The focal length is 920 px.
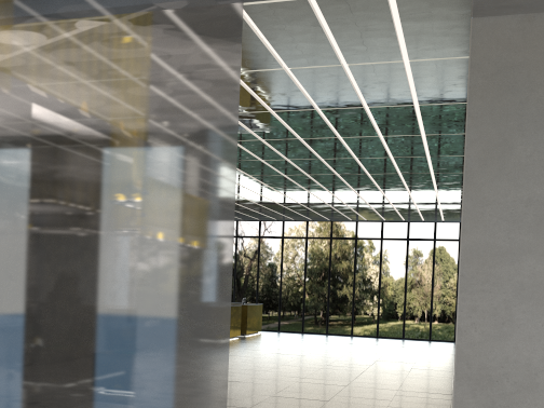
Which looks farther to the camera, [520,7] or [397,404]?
[397,404]

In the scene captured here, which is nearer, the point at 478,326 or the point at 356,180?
the point at 478,326

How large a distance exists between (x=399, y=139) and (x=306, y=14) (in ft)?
35.3

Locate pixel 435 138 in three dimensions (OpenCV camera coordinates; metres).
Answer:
(3.46, -1.38, 22.81)

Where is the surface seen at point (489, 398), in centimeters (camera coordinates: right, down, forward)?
(219, 207, 1053)

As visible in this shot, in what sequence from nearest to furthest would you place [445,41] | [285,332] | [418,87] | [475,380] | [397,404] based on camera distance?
1. [475,380]
2. [445,41]
3. [418,87]
4. [397,404]
5. [285,332]

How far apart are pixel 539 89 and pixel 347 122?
989 centimetres

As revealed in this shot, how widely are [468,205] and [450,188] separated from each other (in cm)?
2314

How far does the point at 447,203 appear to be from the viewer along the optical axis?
3929 cm

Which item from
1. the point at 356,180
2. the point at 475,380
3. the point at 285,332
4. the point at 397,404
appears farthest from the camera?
the point at 285,332

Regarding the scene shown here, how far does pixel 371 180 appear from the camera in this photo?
31.5 meters

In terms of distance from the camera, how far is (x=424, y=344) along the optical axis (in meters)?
45.7

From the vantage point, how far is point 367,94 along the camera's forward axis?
57.9 ft

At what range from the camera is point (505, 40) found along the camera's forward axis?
35.6 ft

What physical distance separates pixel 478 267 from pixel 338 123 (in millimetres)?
10300

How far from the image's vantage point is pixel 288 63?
15.1 m

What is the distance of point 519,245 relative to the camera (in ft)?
34.9

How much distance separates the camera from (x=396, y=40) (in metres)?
13.9

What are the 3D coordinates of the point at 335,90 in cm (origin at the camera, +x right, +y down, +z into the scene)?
(100, -193, 1724)

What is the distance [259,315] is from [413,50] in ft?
113

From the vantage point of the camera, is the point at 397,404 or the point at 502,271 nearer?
the point at 502,271

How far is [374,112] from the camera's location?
19479mm

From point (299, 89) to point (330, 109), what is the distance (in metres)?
2.07
